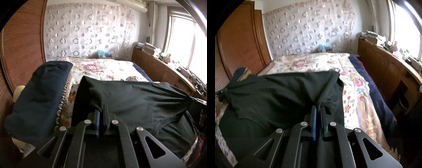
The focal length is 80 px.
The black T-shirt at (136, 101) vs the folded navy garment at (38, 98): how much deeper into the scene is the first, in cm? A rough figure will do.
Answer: 4 cm
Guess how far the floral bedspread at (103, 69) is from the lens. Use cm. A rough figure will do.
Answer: 102 cm
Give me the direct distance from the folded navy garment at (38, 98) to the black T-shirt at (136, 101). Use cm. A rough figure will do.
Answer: 24 cm
